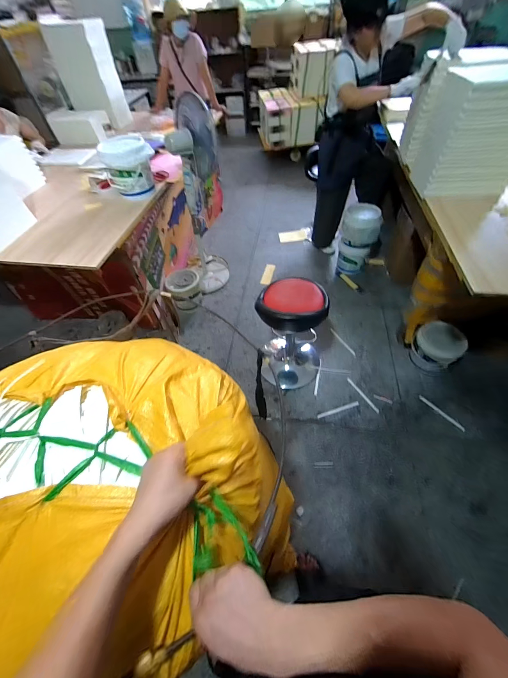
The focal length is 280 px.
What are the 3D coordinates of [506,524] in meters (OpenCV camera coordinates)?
(1.106, 0.812, 1.223)

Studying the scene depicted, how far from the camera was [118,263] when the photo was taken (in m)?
1.51

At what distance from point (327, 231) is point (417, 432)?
5.131ft

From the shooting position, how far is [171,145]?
5.091 feet

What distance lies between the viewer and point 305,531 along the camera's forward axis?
48.94 inches

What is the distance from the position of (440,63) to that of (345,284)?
1211 millimetres

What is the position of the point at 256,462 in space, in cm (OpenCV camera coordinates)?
(0.5, 25.6, 58.1)

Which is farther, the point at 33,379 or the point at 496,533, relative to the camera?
the point at 496,533

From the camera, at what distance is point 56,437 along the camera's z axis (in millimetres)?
486

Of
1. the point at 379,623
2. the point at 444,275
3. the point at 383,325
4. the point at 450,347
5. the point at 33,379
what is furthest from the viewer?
the point at 383,325

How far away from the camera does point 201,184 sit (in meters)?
2.19

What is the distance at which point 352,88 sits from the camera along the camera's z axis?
142.6cm

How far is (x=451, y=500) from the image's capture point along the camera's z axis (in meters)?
1.30

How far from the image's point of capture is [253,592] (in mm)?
350

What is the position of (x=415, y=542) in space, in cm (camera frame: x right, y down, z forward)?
(66.3, 83.5, 114.8)

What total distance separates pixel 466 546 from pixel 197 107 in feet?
8.04

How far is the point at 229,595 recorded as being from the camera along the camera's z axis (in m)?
0.35

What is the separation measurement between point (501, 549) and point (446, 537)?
21.8 cm

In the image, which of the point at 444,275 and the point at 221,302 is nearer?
the point at 444,275

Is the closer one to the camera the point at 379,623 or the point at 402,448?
the point at 379,623

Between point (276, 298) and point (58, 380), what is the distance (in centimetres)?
104.4

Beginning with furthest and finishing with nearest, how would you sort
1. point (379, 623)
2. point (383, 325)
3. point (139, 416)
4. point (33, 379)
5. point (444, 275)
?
point (383, 325), point (444, 275), point (33, 379), point (139, 416), point (379, 623)

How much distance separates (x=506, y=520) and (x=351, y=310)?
4.414 feet
